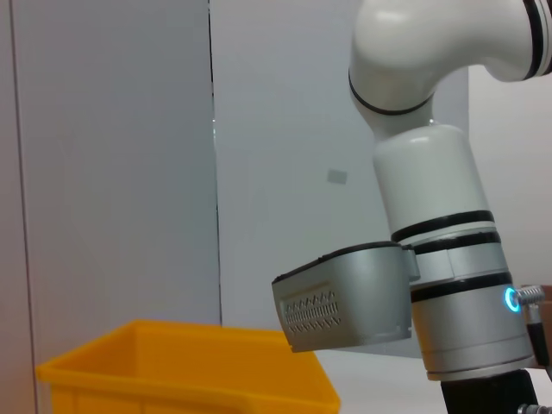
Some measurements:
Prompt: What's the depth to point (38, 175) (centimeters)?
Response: 51.0 centimeters

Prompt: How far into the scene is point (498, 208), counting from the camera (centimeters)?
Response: 227.8 centimeters

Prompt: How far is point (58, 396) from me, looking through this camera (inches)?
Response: 16.9 inches

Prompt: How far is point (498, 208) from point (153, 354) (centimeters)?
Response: 206.3 centimeters

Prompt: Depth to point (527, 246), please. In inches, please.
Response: 88.5 inches

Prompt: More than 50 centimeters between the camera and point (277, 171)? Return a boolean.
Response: true

